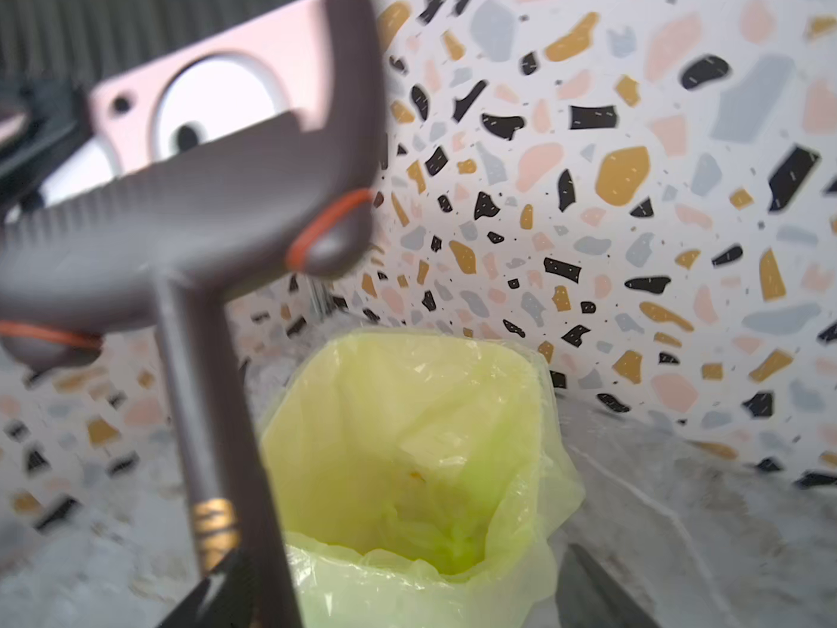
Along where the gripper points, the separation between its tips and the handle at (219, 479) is 0.5 inches.
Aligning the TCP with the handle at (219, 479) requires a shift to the left.
